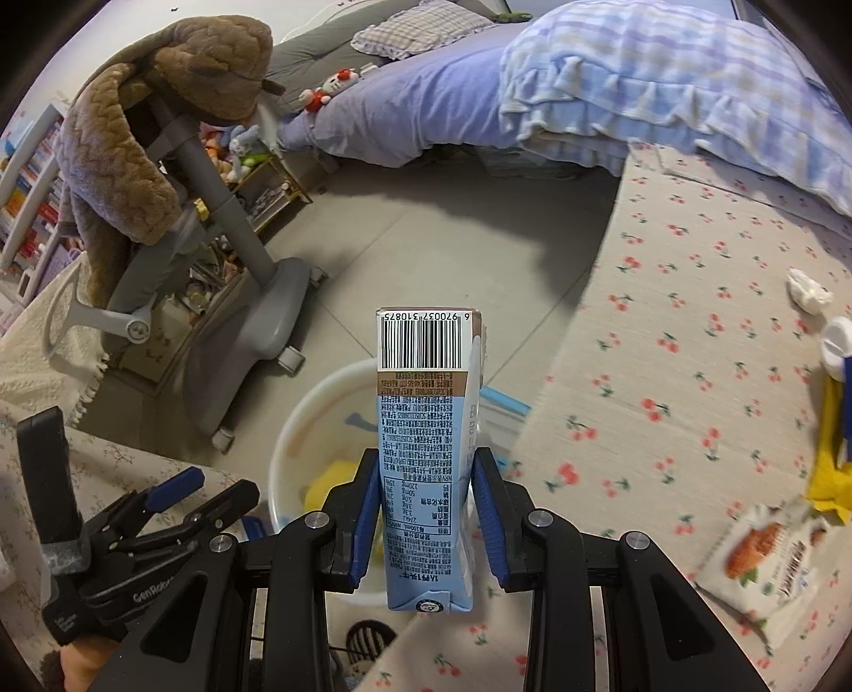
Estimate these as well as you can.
Measured from the camera, the farther of the light blue milk carton at [426, 436] and the cherry-print table at [665, 330] is the cherry-print table.
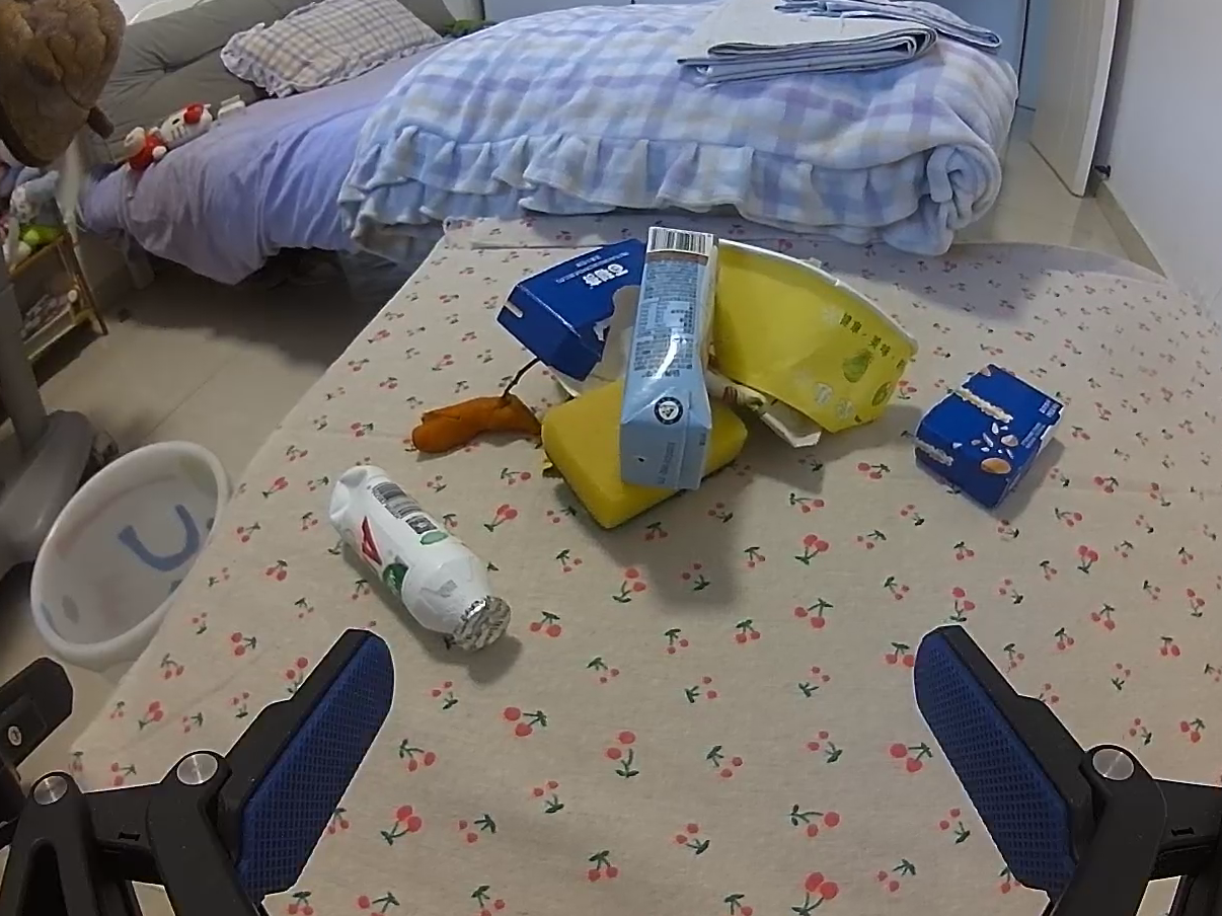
Measured from the camera, the farther of the pale blue carton at [667, 370] and the small blue box at [990, 431] is the small blue box.
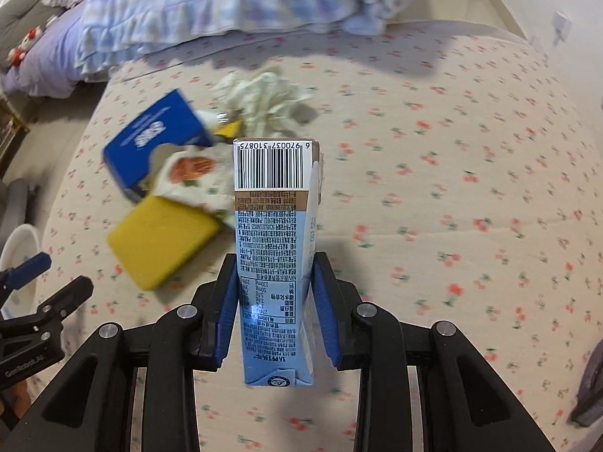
Measured from the camera, the farther of the cherry-print cloth at [470, 191] and the light blue milk carton at [272, 256] is the cherry-print cloth.
